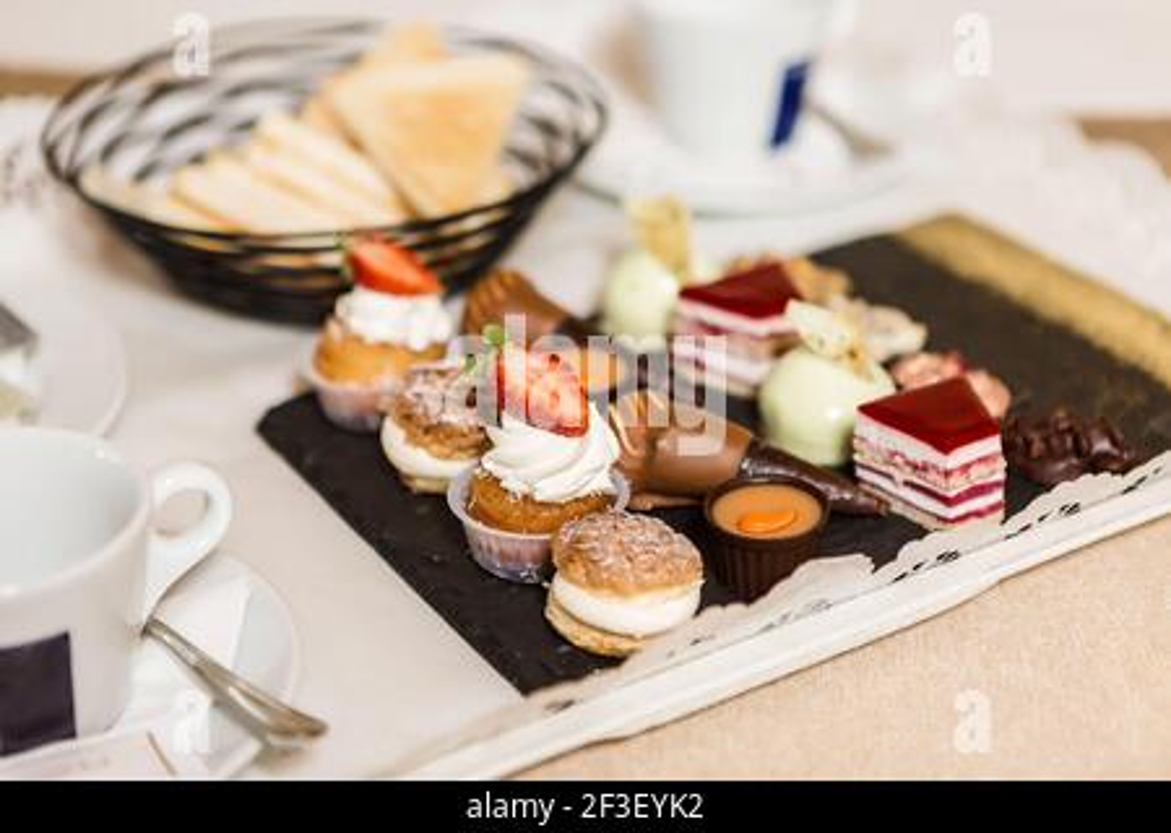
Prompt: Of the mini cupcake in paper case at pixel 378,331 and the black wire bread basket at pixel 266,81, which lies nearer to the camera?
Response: the mini cupcake in paper case

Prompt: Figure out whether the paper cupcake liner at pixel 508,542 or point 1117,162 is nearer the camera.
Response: the paper cupcake liner at pixel 508,542

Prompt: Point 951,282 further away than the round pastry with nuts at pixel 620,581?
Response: yes

